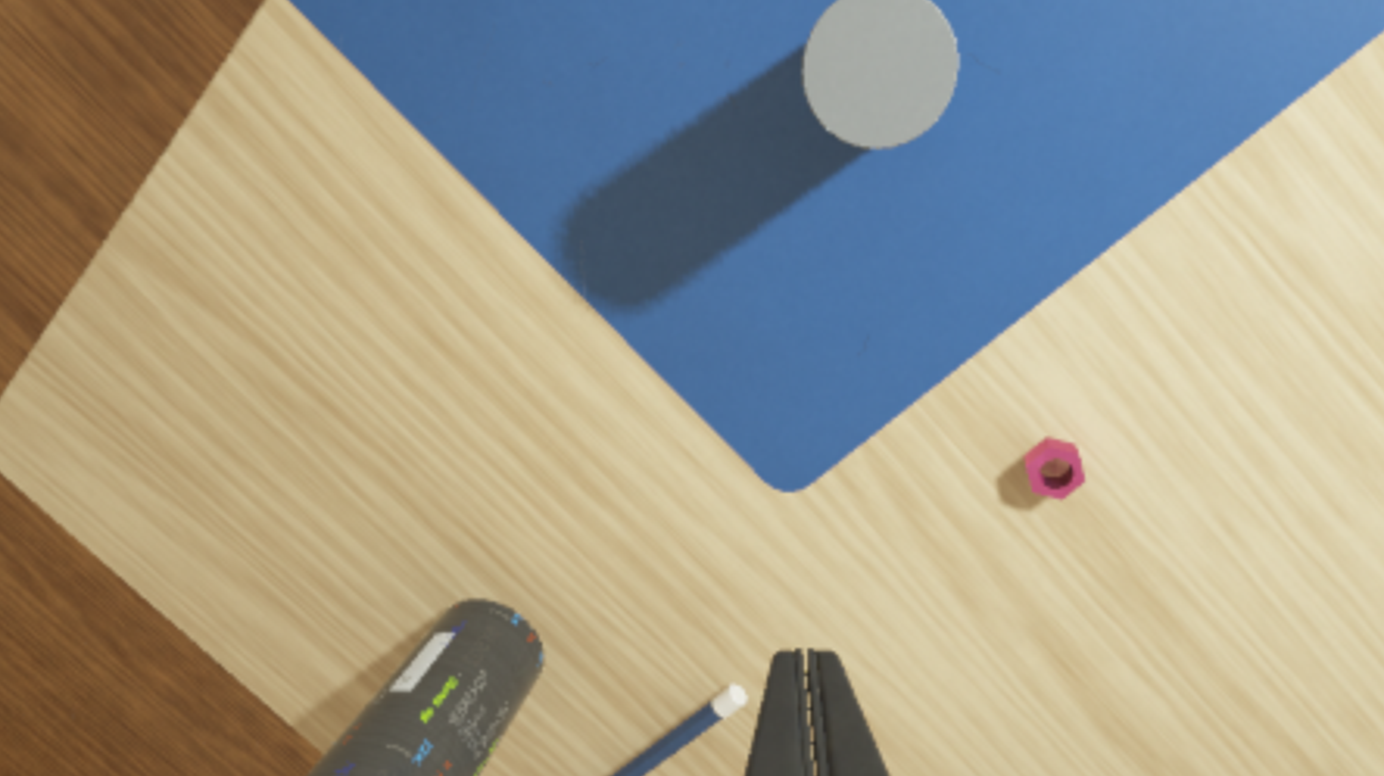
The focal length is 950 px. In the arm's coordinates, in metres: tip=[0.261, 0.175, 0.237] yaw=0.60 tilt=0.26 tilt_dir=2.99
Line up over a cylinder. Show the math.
Cylinder: at (880, 67)
Spot straight below the gripper: (875, 310)
Gap right in the image ~ 0.002 m
Gap up in the image ~ 0.086 m
Image right, in the arm's axes = (cos(yaw), sin(yaw)) = (cos(0.60), sin(0.60)) = (0.825, 0.565)
Image up, in the arm's axes = (-sin(yaw), cos(yaw)) = (-0.565, 0.825)
Move = gap right * image right + gap up * image up = 0.002 * (0.825, 0.565) + 0.086 * (-0.565, 0.825) = (-0.047, 0.072) m
New position = tip + move = (0.261, 0.175) + (-0.047, 0.072) = (0.214, 0.247) m
Length of the move = sqrt((-0.047)**2 + 0.072**2) = 0.086 m
Lined up already (within 0.02 m)? 0.086 >= 0.02, so no
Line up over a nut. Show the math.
Nut: at (1061, 481)
Spot straight below the gripper: (875, 310)
Gap right in the image ~ 0.071 m
Gap up in the image ~ -0.062 m
Image right, in the arm's axes = (cos(yaw), sin(yaw)) = (cos(0.60), sin(0.60)) = (0.825, 0.565)
Image up, in the arm's axes = (-sin(yaw), cos(yaw)) = (-0.565, 0.825)
Move = gap right * image right + gap up * image up = 0.071 * (0.825, 0.565) + (-0.062) * (-0.565, 0.825) = (0.094, -0.011) m
New position = tip + move = (0.261, 0.175) + (0.094, -0.011) = (0.355, 0.164) m
Length of the move = sqrt(0.094**2 + (-0.011)**2) = 0.095 m
Lined up already (within 0.02 m)? 0.095 >= 0.02, so no
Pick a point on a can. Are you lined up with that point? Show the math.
Can: at (403, 768)
Spot straight below the gripper: (875, 310)
Gap right in the image ~ -0.155 m
Gap up in the image ~ -0.143 m
Image right, in the arm's axes = (cos(yaw), sin(yaw)) = (cos(0.60), sin(0.60)) = (0.825, 0.565)
Image up, in the arm's axes = (-sin(yaw), cos(yaw)) = (-0.565, 0.825)
Move = gap right * image right + gap up * image up = -0.155 * (0.825, 0.565) + (-0.143) * (-0.565, 0.825) = (-0.047, -0.206) m
New position = tip + move = (0.261, 0.175) + (-0.047, -0.206) = (0.214, -0.031) m
Length of the move = sqrt((-0.047)**2 + (-0.206)**2) = 0.211 m
Lined up (within 0.02 m)? 0.211 >= 0.02, so no
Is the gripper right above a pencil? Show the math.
Pencil: at (656, 752)
Spot straight below the gripper: (875, 310)
Gap right in the image ~ -0.092 m
Gap up in the image ~ -0.209 m
Image right, in the arm's axes = (cos(yaw), sin(yaw)) = (cos(0.60), sin(0.60)) = (0.825, 0.565)
Image up, in the arm's axes = (-sin(yaw), cos(yaw)) = (-0.565, 0.825)
Move = gap right * image right + gap up * image up = -0.092 * (0.825, 0.565) + (-0.209) * (-0.565, 0.825) = (0.042, -0.224) m
New position = tip + move = (0.261, 0.175) + (0.042, -0.224) = (0.303, -0.049) m
Length of the move = sqrt(0.042**2 + (-0.224)**2) = 0.228 m
Lined up (within 0.02 m)? 0.228 >= 0.02, so no
